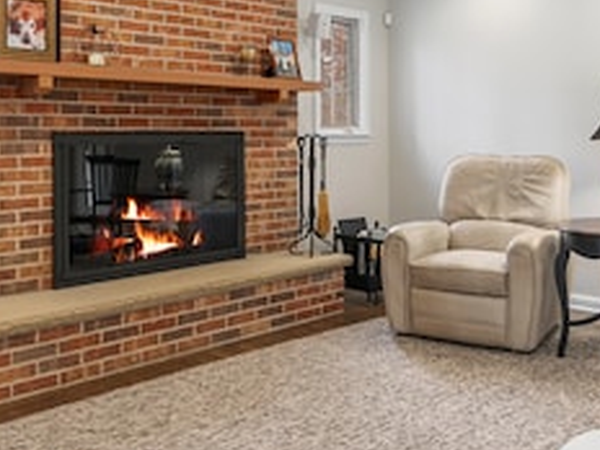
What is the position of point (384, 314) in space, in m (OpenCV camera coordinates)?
(0.53, 0.53, 4.84)

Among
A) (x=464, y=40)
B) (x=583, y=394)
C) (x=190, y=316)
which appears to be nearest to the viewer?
(x=583, y=394)

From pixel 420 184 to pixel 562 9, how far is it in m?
1.62

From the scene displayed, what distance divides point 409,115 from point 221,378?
273 centimetres

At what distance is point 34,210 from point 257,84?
138 cm

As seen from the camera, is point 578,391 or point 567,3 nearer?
point 578,391

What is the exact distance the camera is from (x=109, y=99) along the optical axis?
4.06 meters

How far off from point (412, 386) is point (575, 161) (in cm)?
208

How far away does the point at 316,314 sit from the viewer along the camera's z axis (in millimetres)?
4638

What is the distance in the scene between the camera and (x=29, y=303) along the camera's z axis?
3.58 m

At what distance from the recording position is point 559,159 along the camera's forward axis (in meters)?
4.75

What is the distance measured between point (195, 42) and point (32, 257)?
1.48 m

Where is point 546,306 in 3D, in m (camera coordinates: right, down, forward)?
(1.24, 0.39, 3.88)

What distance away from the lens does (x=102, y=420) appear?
10.3 ft

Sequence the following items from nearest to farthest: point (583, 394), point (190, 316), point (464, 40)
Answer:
point (583, 394) < point (190, 316) < point (464, 40)

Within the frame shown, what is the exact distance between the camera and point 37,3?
3.69 m

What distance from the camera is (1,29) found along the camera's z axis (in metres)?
3.58

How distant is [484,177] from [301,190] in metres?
1.27

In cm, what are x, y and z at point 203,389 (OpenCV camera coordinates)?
(-41, 69, 348)

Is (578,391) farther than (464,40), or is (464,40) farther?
(464,40)

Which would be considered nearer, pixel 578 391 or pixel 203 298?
pixel 578 391

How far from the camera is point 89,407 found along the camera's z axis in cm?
330

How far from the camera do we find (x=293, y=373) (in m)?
3.65
